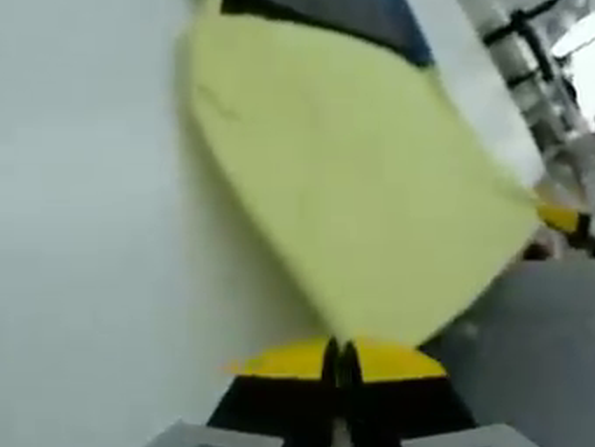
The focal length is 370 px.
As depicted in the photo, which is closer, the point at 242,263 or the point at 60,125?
the point at 60,125

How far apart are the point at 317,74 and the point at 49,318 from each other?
8.76 inches

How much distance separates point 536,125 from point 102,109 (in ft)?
8.208

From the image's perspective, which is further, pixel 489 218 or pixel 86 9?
pixel 489 218

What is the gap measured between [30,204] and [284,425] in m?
0.121

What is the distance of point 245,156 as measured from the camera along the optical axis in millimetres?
188

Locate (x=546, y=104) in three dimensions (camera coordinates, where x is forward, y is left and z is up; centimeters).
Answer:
(187.2, -156.4, 72.1)

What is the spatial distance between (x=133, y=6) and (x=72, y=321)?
168 millimetres

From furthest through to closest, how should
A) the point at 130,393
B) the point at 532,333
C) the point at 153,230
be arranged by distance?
the point at 532,333
the point at 153,230
the point at 130,393

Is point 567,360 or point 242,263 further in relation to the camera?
point 567,360

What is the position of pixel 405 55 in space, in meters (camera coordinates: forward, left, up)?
(0.371, -0.118, 0.186)

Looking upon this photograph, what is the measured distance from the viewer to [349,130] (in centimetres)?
24.6

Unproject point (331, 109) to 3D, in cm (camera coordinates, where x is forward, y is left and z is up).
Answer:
(24.3, -2.3, 7.7)

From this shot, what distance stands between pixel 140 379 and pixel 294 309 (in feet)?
0.281

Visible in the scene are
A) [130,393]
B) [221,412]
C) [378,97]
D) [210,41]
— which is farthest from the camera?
[378,97]

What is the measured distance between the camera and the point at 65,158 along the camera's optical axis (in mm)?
133

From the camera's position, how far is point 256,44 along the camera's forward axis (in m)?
0.220

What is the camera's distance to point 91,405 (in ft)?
0.364

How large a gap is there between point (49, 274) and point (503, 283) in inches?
12.61

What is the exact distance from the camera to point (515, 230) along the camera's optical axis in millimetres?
317

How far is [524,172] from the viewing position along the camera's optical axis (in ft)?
1.912

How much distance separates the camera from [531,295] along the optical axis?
259 mm

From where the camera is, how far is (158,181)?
16.0cm
